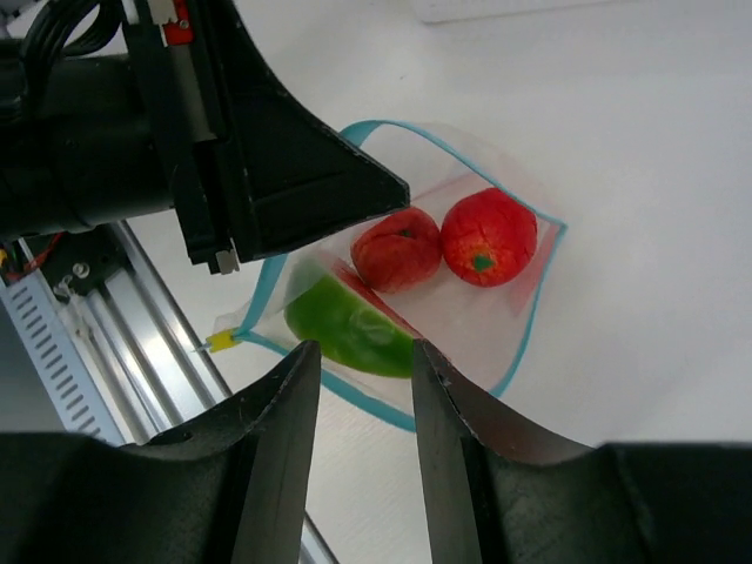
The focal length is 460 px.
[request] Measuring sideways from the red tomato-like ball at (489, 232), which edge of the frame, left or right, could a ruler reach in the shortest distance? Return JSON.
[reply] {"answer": "right"}
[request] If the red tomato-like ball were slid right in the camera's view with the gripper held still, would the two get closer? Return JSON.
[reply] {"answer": "no"}
